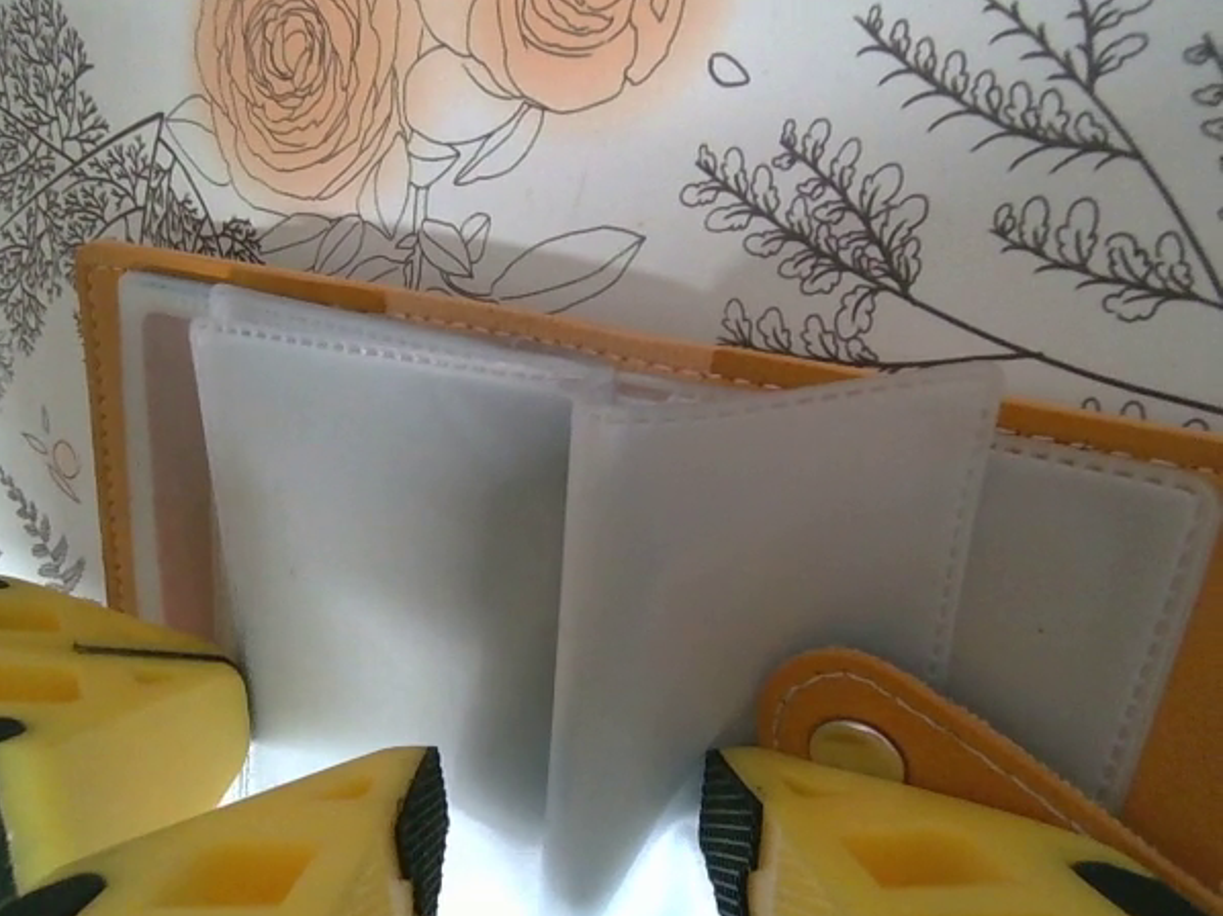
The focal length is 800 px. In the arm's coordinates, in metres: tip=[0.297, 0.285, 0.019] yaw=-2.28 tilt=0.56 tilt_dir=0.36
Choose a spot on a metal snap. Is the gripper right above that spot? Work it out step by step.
Metal snap: pixel (855, 749)
Going straight down, the gripper lands at: (584, 780)
Error right in the picture ≈ 0.030 m
Error up in the picture ≈ 0.011 m
Picture right, in the arm's axes = (cos(yaw), sin(yaw)) = (cos(-2.28), sin(-2.28)) = (-0.651, -0.759)
Picture up, in the arm's axes = (-sin(yaw), cos(yaw)) = (0.759, -0.651)
Move = error right · picture right + error up · picture up = 0.030 · (-0.651, -0.759) + 0.011 · (0.759, -0.651) = (-0.011, -0.030) m
Target = tip + move = (0.297, 0.285) + (-0.011, -0.030) = (0.286, 0.255) m
Length of the move = √((-0.011)² + (-0.030)²) = 0.032 m
Lined up (within 0.02 m)? 0.032 ≥ 0.02, so no
